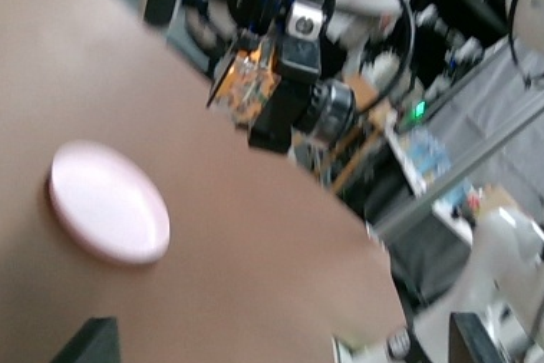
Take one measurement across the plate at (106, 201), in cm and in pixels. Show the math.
True span: about 19.4 cm
Edges: (56, 152), (160, 256)
Apparent span = sqrt((160 - 56)^2 + (256 - 152)^2) = 147 px
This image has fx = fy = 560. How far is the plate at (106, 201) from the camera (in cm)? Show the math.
Depth = focal length * true span / apparent span = 560 * 19.4 / 147 = 73.9 cm
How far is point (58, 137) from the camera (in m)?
0.795
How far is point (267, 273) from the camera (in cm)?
97.9
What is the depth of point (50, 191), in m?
0.698
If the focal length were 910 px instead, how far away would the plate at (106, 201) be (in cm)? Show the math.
Depth = focal length * true span / apparent span = 910 * 19.4 / 147 = 120.1 cm
